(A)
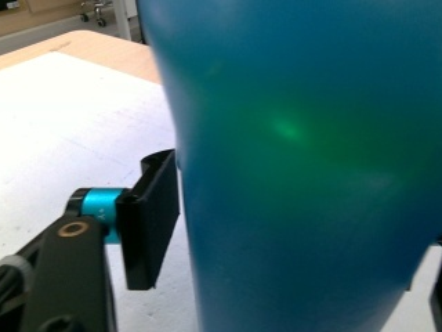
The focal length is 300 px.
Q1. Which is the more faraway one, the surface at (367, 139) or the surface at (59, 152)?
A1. the surface at (59, 152)

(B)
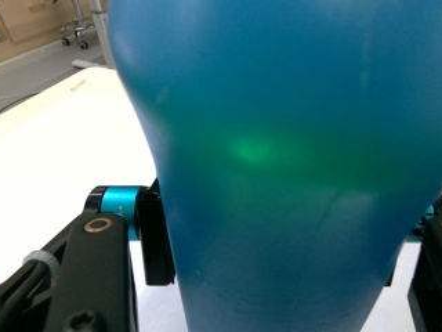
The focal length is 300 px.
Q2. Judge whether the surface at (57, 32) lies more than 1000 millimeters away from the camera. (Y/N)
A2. Y

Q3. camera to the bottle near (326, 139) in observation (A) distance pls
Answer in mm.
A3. 52 millimeters

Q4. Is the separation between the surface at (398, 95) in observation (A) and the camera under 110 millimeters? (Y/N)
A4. Y

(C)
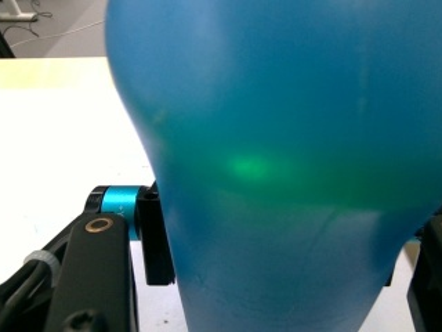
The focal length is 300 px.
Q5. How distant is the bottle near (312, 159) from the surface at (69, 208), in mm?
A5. 267 millimeters

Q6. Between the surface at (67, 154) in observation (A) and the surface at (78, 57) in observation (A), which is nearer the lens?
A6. the surface at (67, 154) in observation (A)

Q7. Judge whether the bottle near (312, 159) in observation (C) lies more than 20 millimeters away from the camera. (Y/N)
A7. Y

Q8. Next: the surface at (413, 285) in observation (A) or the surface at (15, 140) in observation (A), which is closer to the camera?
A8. the surface at (413, 285) in observation (A)

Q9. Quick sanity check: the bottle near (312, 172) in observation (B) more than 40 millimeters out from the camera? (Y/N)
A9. Y

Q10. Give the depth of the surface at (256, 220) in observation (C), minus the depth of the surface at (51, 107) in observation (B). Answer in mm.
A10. -381 millimeters

